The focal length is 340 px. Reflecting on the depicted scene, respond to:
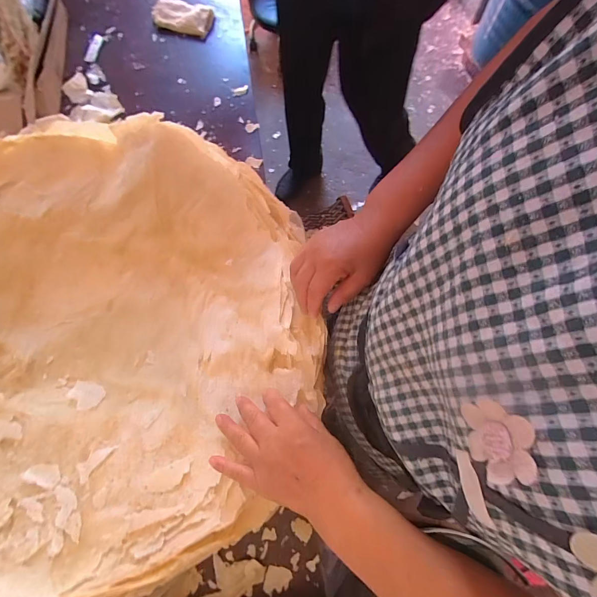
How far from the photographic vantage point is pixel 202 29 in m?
0.728

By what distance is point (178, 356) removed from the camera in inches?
16.54

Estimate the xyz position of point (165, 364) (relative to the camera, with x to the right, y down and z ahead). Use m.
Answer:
(-0.167, 0.084, 0.418)

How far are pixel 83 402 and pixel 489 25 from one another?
6.702 ft

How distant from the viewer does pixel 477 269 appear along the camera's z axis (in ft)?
0.584

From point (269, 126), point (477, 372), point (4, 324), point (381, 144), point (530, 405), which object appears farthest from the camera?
point (269, 126)

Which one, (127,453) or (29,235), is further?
(29,235)

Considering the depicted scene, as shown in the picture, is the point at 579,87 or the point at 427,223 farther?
the point at 427,223

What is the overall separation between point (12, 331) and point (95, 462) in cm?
22.3

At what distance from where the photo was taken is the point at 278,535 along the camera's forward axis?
425mm

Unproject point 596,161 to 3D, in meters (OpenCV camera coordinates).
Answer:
(0.125, -0.057, 0.144)

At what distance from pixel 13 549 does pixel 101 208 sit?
1.286 ft

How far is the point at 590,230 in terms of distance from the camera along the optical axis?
144 mm

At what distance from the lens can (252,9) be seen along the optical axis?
162.6 cm

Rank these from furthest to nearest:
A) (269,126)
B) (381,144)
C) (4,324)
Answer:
1. (269,126)
2. (381,144)
3. (4,324)

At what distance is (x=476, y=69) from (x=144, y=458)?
2116mm

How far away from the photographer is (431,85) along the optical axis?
170.0cm

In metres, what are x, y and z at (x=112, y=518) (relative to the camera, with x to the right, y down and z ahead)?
(-0.187, 0.223, 0.327)

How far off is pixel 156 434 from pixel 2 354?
0.247m

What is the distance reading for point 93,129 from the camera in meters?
0.457

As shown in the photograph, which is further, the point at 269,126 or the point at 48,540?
the point at 269,126

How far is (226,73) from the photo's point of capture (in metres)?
0.700

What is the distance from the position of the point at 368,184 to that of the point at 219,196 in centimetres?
121.5
